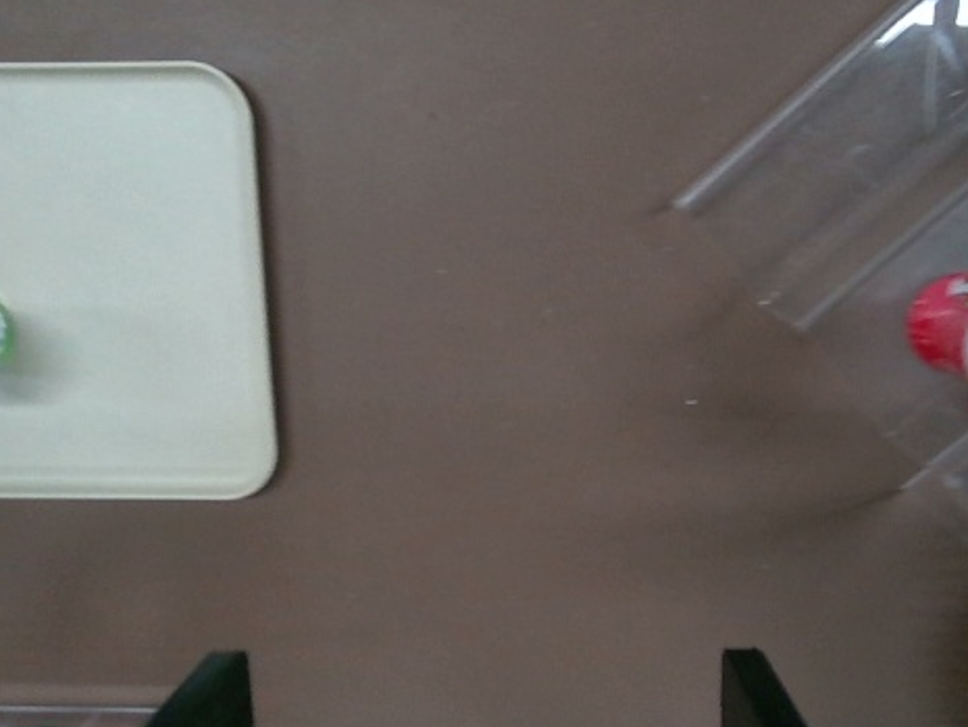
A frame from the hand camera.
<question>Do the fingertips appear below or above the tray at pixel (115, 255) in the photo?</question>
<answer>below</answer>
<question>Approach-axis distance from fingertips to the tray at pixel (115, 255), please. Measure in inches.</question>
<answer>13.7</answer>
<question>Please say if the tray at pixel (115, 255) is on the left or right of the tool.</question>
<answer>left</answer>
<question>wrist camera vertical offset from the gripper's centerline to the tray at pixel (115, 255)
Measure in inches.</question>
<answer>up by 3.4</answer>
